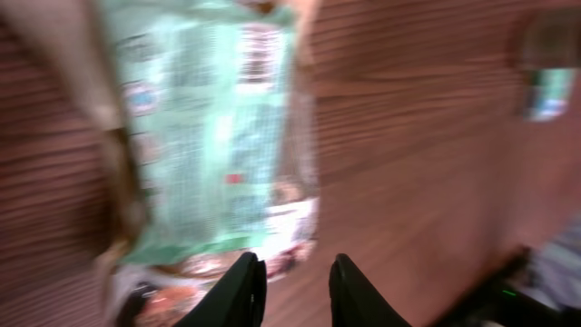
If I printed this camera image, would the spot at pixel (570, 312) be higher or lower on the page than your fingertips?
lower

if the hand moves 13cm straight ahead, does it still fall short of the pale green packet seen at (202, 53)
no

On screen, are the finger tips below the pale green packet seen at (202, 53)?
yes

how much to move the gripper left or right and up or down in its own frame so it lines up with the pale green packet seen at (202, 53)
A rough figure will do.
left 3cm / up 6cm

